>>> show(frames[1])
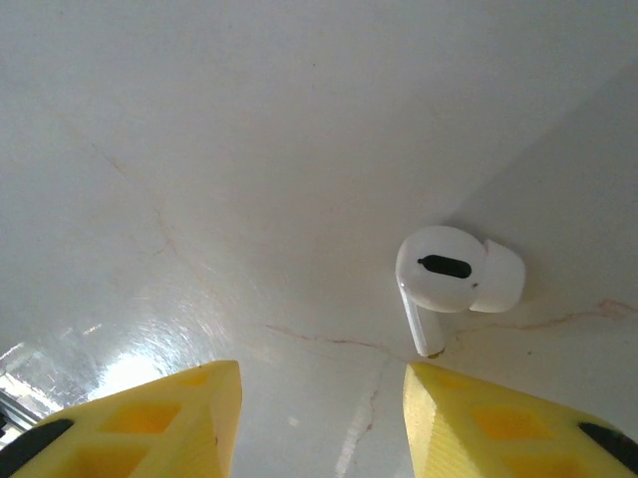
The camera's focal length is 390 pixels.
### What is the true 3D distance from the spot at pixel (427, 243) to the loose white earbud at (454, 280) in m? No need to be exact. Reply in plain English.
My estimate is 0.01 m.

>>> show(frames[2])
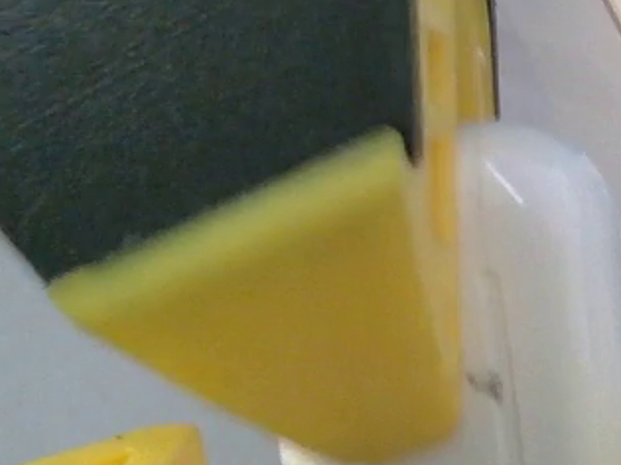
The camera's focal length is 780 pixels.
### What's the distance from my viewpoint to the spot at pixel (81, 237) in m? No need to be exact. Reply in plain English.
It's 0.07 m away.

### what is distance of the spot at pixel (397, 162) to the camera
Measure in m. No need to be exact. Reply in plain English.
It's 0.06 m away.

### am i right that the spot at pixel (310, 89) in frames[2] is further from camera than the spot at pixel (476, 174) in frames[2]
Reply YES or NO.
NO

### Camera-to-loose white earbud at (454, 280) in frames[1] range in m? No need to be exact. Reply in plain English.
Looks like 0.08 m.

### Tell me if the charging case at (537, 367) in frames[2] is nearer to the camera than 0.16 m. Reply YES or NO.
YES

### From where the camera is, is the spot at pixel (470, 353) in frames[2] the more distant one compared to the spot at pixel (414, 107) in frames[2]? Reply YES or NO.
YES

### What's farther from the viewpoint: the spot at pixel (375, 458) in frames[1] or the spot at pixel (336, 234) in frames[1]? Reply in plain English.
That would be the spot at pixel (375, 458) in frames[1].

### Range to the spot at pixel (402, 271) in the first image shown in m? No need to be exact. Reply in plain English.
Maybe 0.08 m.

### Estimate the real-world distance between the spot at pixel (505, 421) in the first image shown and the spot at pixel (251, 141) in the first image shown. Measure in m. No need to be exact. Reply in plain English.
About 0.07 m.

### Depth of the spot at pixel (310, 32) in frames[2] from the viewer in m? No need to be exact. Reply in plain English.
Roughly 0.06 m from the viewpoint.

